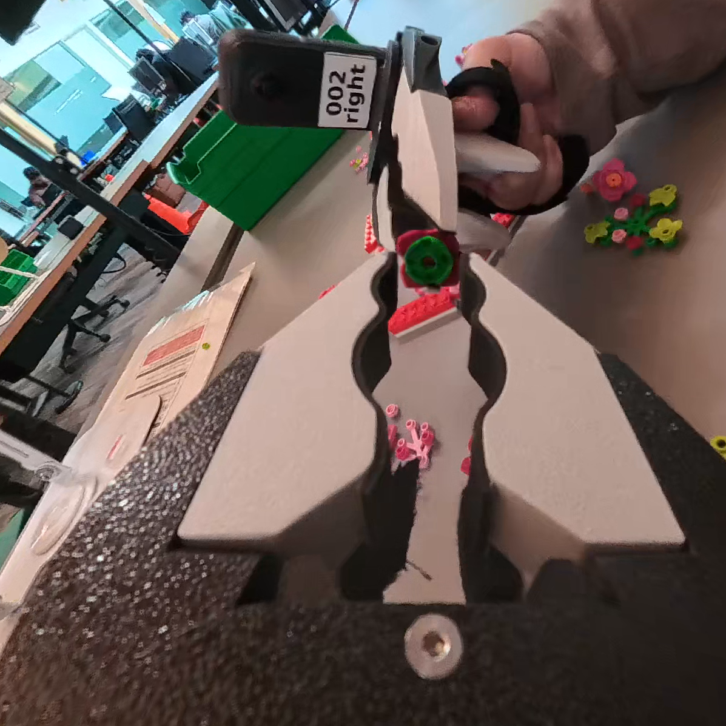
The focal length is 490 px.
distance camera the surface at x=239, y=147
59.9 cm
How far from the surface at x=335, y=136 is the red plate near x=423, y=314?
43.7 cm
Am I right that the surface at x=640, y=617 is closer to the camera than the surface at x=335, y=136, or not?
yes
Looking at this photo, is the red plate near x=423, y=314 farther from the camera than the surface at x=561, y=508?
yes
